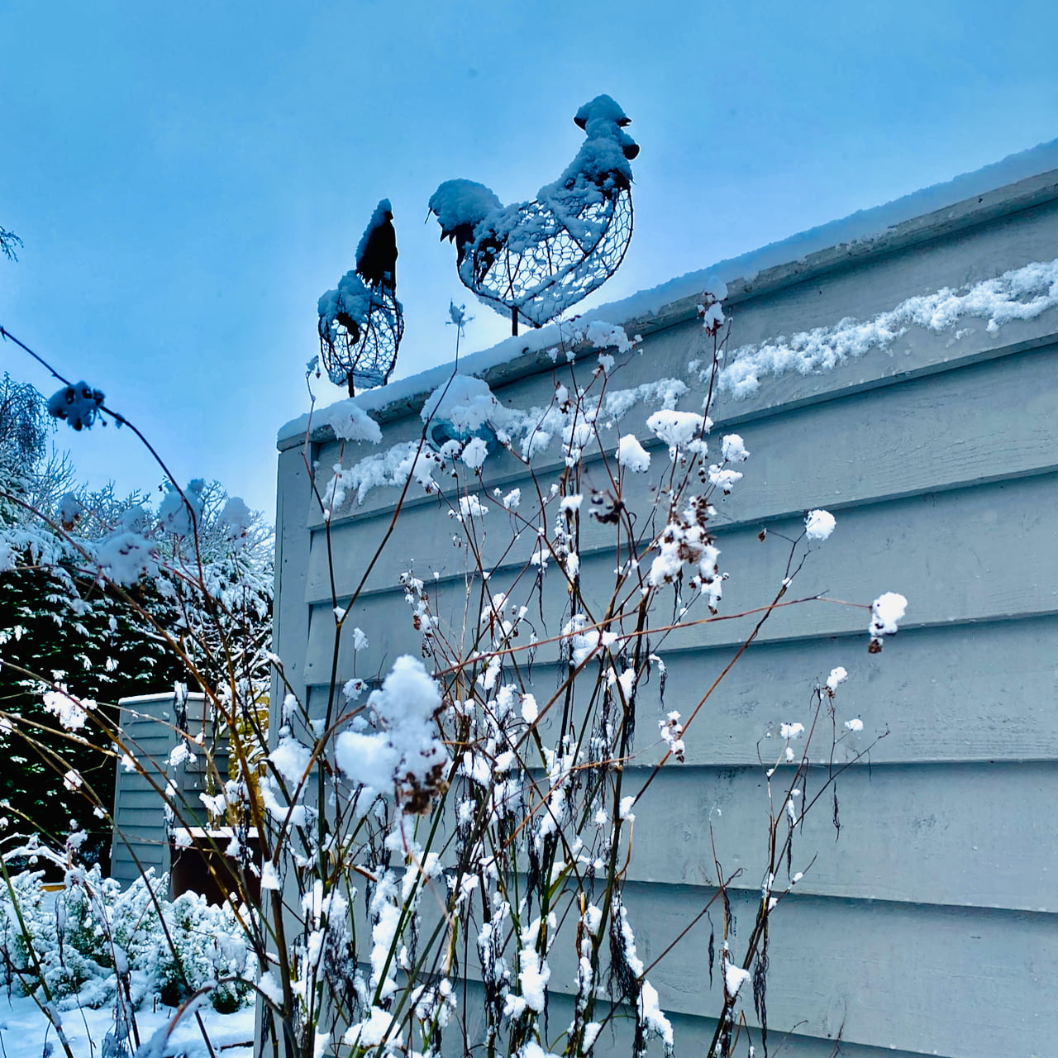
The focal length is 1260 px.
Question: is the camera less than 4 m away from the wire rooster sculpture at x=548, y=226
Return a boolean.
Answer: True

Question: Tell me the distance between the camera and pixel x=993, y=697. (Unit: m) Tell me briefly.
Answer: Close to 1.58 m.

Question: Depth reading at pixel x=927, y=399? (Unit: m) Tell me briefly.
Answer: Close to 1.67 m.

Question: How much distance separates the camera from pixel x=974, y=283? (Unit: m) Tell me briefly.
Answer: Estimated at 1.66 m.

